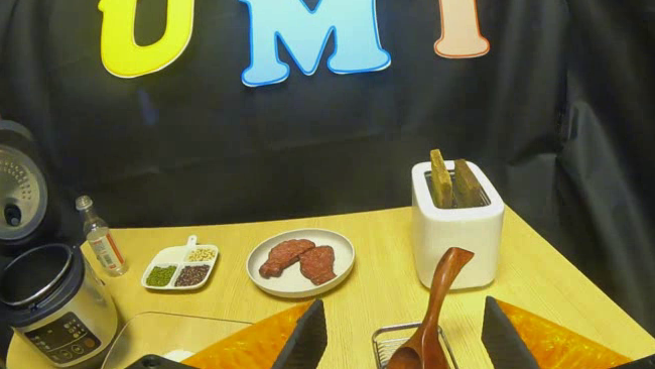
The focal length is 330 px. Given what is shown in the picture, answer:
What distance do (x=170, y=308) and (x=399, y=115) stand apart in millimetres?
709

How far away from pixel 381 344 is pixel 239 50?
72.1 cm

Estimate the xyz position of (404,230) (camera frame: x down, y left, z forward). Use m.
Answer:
(0.110, -0.158, 0.654)

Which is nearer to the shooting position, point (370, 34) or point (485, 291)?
point (485, 291)

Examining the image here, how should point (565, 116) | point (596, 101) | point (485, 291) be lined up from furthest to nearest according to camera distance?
1. point (565, 116)
2. point (596, 101)
3. point (485, 291)

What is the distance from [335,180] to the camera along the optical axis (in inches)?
32.46

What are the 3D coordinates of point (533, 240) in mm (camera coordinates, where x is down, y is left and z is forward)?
(131, -392, 525)

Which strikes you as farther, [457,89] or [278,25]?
[457,89]

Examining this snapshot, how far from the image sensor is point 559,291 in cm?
38.0

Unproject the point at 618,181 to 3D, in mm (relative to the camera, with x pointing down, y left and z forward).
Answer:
(2, -732, 576)

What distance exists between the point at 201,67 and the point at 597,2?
1049 mm

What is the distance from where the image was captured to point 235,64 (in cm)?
70.1

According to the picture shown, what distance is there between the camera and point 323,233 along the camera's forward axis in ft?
2.128

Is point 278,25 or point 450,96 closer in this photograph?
point 278,25

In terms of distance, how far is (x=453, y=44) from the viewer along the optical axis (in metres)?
0.722

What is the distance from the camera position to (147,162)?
76.7 cm

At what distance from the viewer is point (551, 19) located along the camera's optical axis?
0.649m

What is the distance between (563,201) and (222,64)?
1.027 m

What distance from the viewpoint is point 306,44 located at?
696 millimetres

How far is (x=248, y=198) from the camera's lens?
2.707ft

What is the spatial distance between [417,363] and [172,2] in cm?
91.4

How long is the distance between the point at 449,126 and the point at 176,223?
815 mm

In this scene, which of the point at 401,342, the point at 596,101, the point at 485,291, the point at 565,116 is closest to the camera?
the point at 401,342
